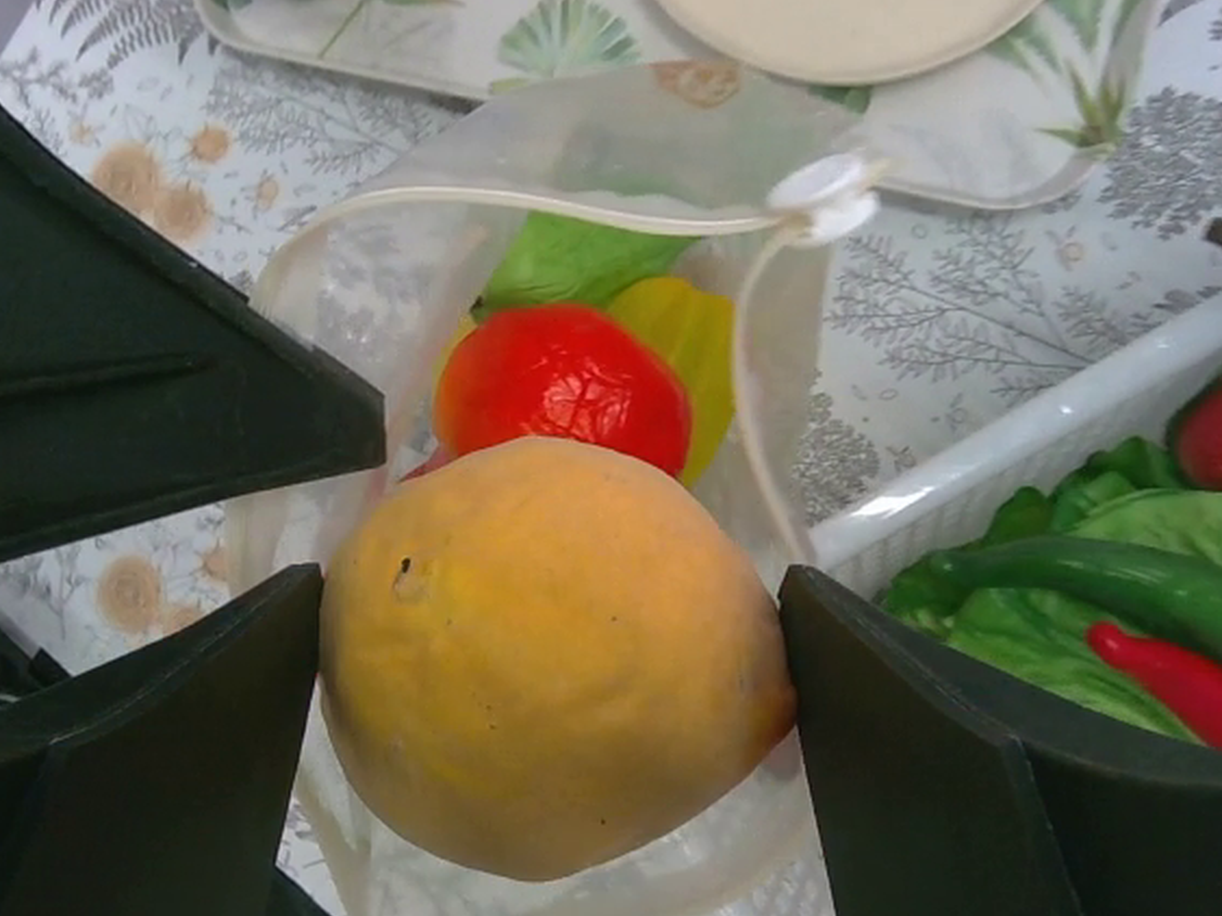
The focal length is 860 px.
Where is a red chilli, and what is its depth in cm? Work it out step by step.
Location: (1173, 687)
Endpoints: (1162, 705), (1202, 656)
Size in pixels = √((1202 - 1162)² + (705 - 656)²) = 63 px
Physical size ≈ 1.7 cm
Distance = focal length · physical size / size in pixels = 860 · 1.7 / 63 = 23.2 cm
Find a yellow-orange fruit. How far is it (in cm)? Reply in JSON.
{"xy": [543, 645], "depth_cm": 11.2}
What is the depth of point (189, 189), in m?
0.450
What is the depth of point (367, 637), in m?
0.120
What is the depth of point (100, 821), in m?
0.077
